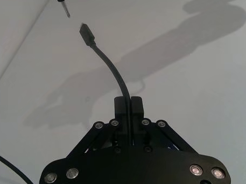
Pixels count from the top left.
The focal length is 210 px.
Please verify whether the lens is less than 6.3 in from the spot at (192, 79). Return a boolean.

false

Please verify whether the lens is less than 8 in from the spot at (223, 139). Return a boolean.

false

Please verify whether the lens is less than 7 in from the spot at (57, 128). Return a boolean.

false

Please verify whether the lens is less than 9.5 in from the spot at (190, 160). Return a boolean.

true

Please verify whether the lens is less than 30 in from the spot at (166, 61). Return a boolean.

true

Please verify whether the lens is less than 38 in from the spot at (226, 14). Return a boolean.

true

